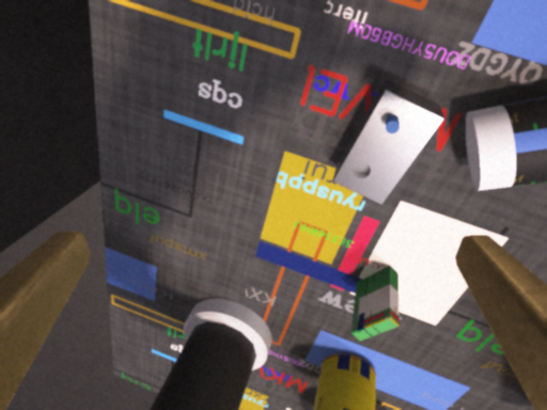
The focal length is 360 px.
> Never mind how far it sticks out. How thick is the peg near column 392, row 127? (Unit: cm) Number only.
0.7
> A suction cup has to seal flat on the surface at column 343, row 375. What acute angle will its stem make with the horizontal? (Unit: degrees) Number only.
0
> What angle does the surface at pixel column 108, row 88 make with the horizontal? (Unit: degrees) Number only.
0
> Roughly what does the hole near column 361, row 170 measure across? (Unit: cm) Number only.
1.1
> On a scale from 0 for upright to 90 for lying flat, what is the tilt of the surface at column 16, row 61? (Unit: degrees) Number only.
0
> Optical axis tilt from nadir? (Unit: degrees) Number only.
36
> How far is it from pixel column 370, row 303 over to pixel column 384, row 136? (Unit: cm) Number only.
12.6
